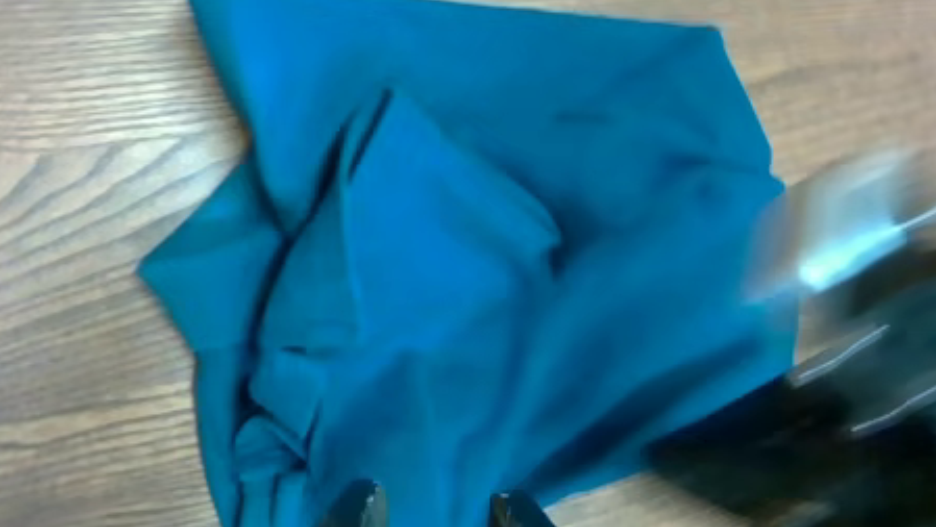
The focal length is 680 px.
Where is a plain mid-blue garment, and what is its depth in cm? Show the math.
Location: (447, 280)
Endpoints: (146, 258), (790, 347)
Size in pixels = √((790 − 146)² + (347 − 258)²) = 650 px
True size ≈ 36.0 cm
Distance from the camera = focal length × true size / size in pixels = 680 × 36.0 / 650 = 37.7 cm
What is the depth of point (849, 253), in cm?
15.5
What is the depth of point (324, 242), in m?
0.329
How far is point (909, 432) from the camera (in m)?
0.177
